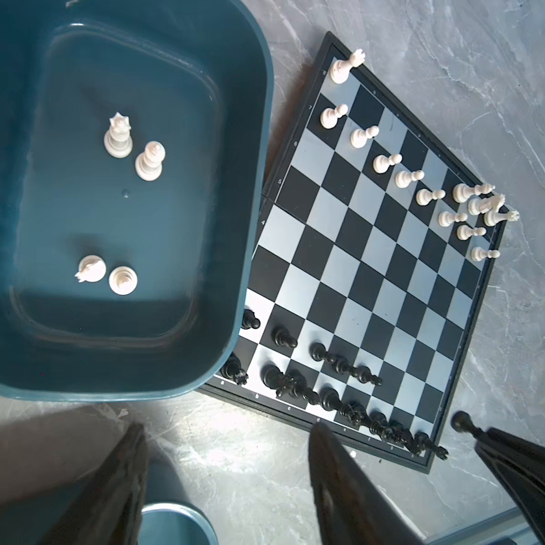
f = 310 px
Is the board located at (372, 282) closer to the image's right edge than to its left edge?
Yes.
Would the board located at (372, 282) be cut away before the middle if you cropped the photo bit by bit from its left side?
No.
